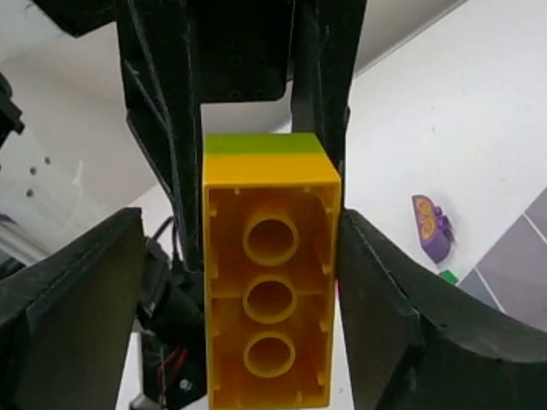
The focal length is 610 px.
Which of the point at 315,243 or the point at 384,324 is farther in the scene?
the point at 315,243

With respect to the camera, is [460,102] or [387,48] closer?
[460,102]

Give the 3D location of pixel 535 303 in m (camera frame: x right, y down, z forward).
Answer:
(0.171, 0.063, 0.404)

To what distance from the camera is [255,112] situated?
891mm

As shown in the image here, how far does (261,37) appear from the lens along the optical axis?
0.214 m

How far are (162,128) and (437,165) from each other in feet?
1.641

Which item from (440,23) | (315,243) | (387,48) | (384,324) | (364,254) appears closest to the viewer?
(384,324)

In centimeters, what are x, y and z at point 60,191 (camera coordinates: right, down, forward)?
(-19.3, -1.3, 54.5)

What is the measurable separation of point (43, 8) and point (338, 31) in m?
0.204

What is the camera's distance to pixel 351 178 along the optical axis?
722 millimetres

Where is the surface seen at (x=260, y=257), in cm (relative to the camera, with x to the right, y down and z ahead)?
(-0.3, 1.2, 14.4)

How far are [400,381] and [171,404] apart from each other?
2.105 ft

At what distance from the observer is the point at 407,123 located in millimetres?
717

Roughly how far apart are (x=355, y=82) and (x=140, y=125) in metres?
0.655

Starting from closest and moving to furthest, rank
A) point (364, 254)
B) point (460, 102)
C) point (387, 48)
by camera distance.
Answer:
1. point (364, 254)
2. point (460, 102)
3. point (387, 48)

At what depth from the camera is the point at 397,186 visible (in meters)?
0.672

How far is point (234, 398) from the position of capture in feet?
0.538

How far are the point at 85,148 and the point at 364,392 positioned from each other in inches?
33.74

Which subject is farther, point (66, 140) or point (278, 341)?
point (66, 140)

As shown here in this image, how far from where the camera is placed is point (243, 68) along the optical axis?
0.222 meters

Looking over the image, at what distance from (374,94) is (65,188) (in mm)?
421

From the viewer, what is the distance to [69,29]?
0.319m

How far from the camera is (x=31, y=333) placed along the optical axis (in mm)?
79
